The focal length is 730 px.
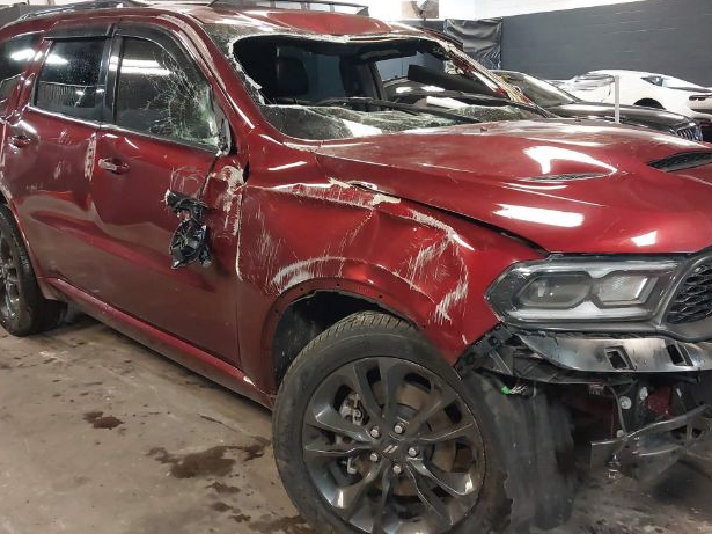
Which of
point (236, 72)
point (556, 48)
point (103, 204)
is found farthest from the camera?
point (556, 48)

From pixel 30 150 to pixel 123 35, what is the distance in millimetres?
876

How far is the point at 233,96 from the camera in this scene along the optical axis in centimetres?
248

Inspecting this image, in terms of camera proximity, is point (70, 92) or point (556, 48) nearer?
point (70, 92)

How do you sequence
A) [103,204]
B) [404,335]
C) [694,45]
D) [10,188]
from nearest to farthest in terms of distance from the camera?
[404,335]
[103,204]
[10,188]
[694,45]

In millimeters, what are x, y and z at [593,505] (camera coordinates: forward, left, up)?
(2493, -814, -818)

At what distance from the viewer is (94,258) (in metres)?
3.23

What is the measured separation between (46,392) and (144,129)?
58.5 inches

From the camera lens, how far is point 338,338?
2.11 m

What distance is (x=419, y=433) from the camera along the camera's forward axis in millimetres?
2021

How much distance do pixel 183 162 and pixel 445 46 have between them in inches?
62.1

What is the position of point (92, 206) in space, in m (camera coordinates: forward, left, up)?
(3.11, 1.12, 0.26)

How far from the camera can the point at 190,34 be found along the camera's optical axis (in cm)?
268

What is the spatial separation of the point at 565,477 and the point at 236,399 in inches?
72.4

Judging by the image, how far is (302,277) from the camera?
2.19 m

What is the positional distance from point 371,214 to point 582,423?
80cm

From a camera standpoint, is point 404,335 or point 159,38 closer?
point 404,335

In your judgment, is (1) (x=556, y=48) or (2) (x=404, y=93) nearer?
(2) (x=404, y=93)

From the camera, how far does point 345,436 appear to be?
2.17m

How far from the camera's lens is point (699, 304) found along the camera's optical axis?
1.80m

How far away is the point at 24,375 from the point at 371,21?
246 cm

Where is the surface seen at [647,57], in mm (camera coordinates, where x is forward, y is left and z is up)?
(16357, -6661, 4784)

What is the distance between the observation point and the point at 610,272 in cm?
173
